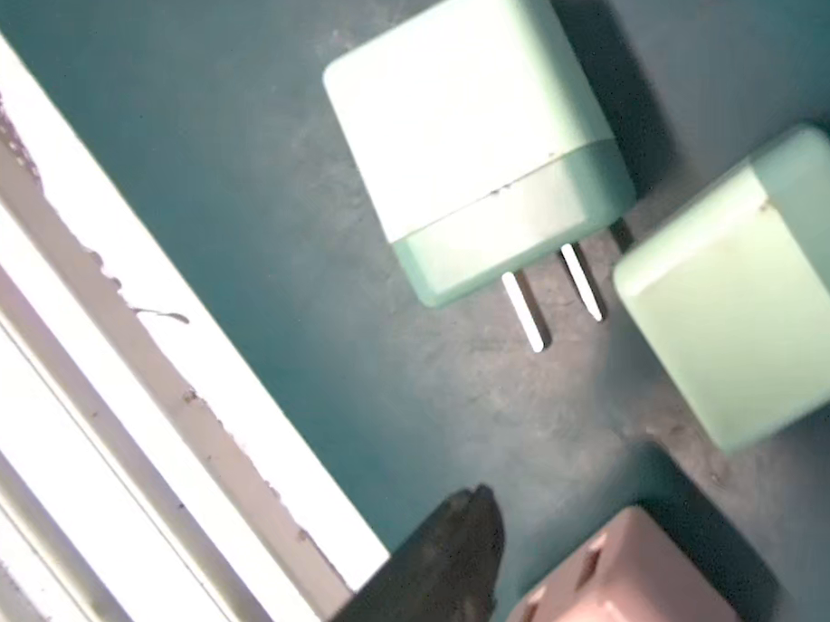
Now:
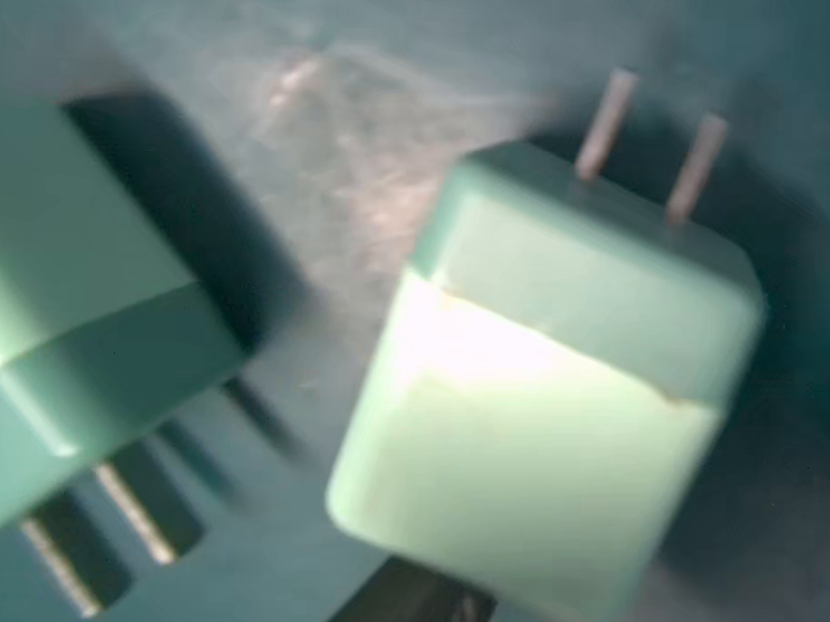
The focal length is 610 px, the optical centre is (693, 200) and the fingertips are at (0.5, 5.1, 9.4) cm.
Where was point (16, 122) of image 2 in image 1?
[544, 5]
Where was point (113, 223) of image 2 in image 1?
[590, 84]
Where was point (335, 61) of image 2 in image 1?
[730, 5]
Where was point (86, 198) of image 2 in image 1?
[580, 64]
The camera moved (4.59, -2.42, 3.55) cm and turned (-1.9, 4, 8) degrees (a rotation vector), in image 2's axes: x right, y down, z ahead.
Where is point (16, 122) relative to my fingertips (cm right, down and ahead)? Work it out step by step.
Match in image 1: (544, 5)
Lens distortion: small
Corrected for the turn = (544, 5) rotated by (1.9, -4, -8) degrees = (468, 5)
Shift in x = 468 - 16 = 452 px
Pixels from centre = 468 - 693 = -225 px
Depth = (focal length · move right - pixels from centre · move ahead) / shift = (610 · 4.59 - (-225) · 3.55) / 452 = (2799.9 - (-798.75)) / 452 = 3598.65 / 452 = 8.0 cm
Right of the camera = (x - centre x) · depth / focal length = (16 - 693) · 8.0 / 610 = -8.9 cm
Down from the camera = (y - centre y) · depth / focal length = (122 - 200) · 8.0 / 610 = -1.0 cm
From the fingertips = (right, down, depth) - fingertips = (-8.9, -1.0, 8.0) - (0.5, 5.1, 9.4) = (-9.4, -6.1, -1.4) cm
Between the fingers? no
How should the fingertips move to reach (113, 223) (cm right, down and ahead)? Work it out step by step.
Match in image 1: (590, 84)
Lens distortion: small
Corrected for the turn = (590, 84) rotated by (1.9, -4, -8) degrees = (528, 80)
Shift in x = 528 - 113 = 415 px
Pixels from centre = 528 - 693 = -165 px
Depth = (focal length · move right - pixels from centre · move ahead) / shift = (610 · 4.59 - (-165) · 3.55) / 415 = (2799.9 - (-585.75)) / 415 = 3385.65 / 415 = 8.2 cm
Right of the camera = (x - centre x) · depth / focal length = (113 - 693) · 8.2 / 610 = -7.8 cm
Down from the camera = (y - centre y) · depth / focal length = (223 - 200) · 8.2 / 610 = 0.3 cm
From the fingertips = (right, down, depth) - fingertips = (-7.8, 0.3, 8.2) - (0.5, 5.1, 9.4) = (-8.3, -4.8, -1.2) cm
Between the fingers? no
